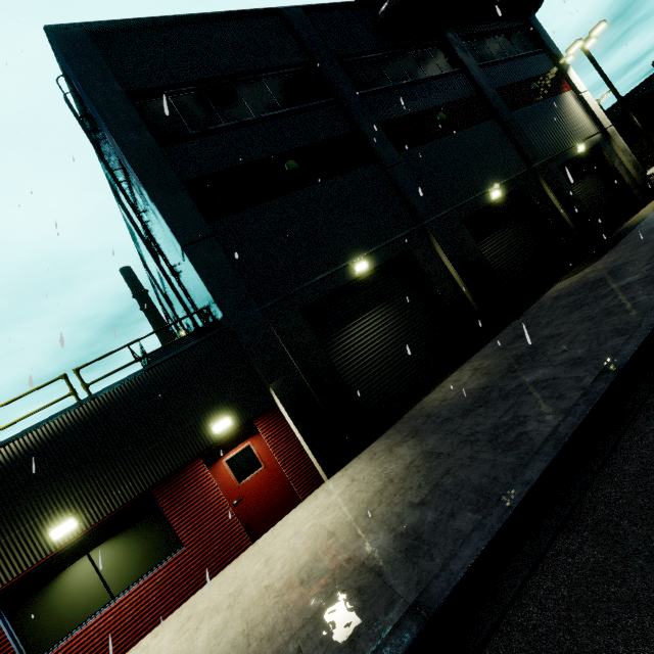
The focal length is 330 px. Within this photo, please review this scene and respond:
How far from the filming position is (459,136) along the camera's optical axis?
14547mm

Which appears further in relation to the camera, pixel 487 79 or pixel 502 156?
pixel 487 79

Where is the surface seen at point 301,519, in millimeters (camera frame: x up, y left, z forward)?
(-4374, 569, 7426)

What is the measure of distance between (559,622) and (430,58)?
20122 mm

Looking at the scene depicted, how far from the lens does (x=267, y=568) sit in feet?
20.8

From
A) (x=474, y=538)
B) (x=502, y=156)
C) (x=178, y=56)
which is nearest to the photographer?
(x=474, y=538)

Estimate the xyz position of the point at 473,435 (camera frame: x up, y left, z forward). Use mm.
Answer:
(-2129, -2869, 6398)

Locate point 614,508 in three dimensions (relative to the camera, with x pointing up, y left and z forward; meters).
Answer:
(-2.06, -3.26, 3.71)

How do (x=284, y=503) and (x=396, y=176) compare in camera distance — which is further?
(x=396, y=176)

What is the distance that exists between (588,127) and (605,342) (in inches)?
748

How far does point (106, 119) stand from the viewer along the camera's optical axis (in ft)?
30.2

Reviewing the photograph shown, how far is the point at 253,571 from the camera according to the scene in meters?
6.54

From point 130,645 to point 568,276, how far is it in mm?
18066

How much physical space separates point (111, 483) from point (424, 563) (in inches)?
268

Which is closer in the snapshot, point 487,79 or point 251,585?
point 251,585

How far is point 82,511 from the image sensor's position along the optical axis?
7.00 meters

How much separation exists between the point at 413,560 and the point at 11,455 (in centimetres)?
817

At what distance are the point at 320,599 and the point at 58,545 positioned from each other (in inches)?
229

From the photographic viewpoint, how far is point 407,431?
854 centimetres

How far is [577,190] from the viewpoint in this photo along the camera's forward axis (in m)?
17.2

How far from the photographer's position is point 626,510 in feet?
11.8

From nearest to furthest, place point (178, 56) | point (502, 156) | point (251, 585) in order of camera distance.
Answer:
1. point (251, 585)
2. point (178, 56)
3. point (502, 156)

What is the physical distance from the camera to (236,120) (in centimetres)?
1102
